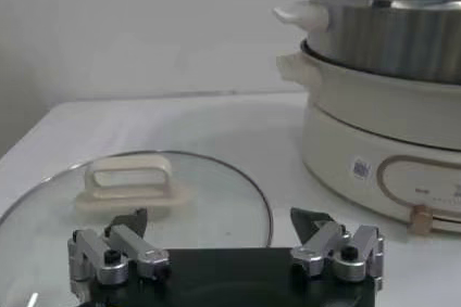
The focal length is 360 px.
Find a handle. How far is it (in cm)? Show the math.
Pixel: (304, 13)
Edge pixels: (276, 16), (328, 16)
Apparent span = 328 - 276 = 52 px
Real span ≈ 5.1 cm
Distance from the camera = focal length · real span / apparent span = 360 · 5.1 / 52 = 35.3 cm
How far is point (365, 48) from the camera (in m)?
0.313
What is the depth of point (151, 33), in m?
0.679
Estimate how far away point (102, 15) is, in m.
0.666
